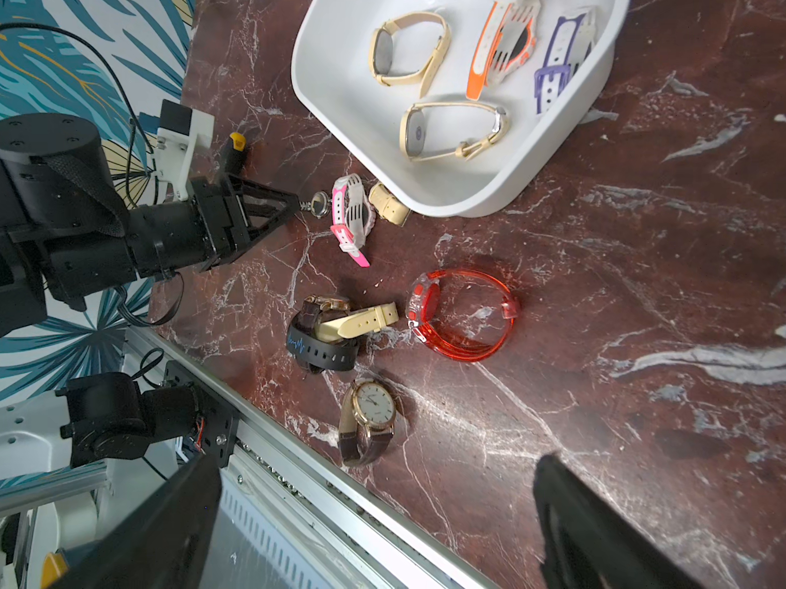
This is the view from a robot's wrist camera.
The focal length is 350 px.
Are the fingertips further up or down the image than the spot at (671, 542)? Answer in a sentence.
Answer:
The fingertips are further up in the image.
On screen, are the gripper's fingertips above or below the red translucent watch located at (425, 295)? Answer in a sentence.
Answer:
The gripper's fingertips appear below the red translucent watch located at (425, 295) in the 2D image.
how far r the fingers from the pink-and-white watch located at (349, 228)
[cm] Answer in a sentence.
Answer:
The gap from the gripper tips to the pink-and-white watch located at (349, 228) is around 23.0 cm.
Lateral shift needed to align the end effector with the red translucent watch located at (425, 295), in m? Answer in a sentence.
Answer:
The lateral move that lines the hand up with the red translucent watch located at (425, 295) is 0.039 m right.
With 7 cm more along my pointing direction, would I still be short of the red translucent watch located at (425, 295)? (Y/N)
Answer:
Y
